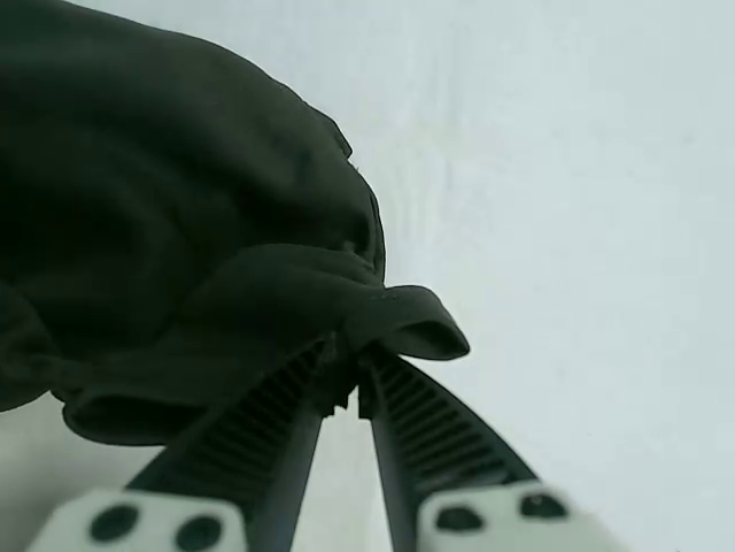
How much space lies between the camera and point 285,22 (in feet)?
0.74

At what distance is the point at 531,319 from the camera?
0.815 ft

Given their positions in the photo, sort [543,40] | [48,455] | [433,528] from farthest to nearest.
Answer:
[543,40], [48,455], [433,528]

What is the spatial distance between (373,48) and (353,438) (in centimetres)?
17.5

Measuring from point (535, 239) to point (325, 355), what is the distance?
157mm

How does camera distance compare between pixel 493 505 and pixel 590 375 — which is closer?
pixel 493 505

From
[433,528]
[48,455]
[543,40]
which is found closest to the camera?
[433,528]

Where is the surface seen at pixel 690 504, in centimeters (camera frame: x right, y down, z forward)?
(16.0, 11.6, 26.5)

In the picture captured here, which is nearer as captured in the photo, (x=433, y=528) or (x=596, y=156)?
(x=433, y=528)

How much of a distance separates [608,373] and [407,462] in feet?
0.65

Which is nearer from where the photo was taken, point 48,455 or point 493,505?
point 493,505

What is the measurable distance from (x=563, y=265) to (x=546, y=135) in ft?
0.21

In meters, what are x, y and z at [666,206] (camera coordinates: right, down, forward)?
(0.144, -0.035, 0.261)

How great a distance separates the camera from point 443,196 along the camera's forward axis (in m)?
0.24

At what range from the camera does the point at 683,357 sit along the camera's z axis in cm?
26.3

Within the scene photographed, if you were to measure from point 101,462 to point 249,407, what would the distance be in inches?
6.03

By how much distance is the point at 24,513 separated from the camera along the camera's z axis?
0.691ft

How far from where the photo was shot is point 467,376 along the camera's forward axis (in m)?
0.24

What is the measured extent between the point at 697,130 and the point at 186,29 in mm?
249

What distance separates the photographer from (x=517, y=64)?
0.25 m

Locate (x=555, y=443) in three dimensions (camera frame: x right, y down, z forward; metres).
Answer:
(0.085, 0.081, 0.251)

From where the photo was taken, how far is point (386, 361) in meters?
0.12

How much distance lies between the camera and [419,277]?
0.783 feet
